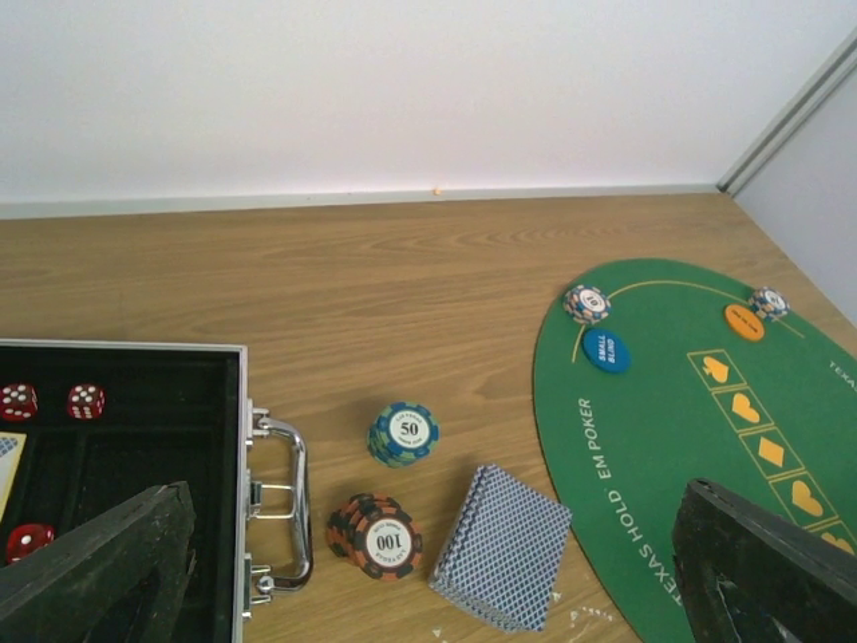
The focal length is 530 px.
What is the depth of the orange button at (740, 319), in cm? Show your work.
Real span ≈ 4.9 cm
Edge pixels: (727, 306), (759, 338)
Span in pixels = √((759 − 727)² + (338 − 306)²) = 45 px
Depth = focal length × real span ÷ span in pixels = 530 × 4.9 ÷ 45 = 57.7 cm
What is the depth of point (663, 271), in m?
0.610
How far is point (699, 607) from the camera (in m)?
0.087
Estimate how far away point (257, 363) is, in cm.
38.5
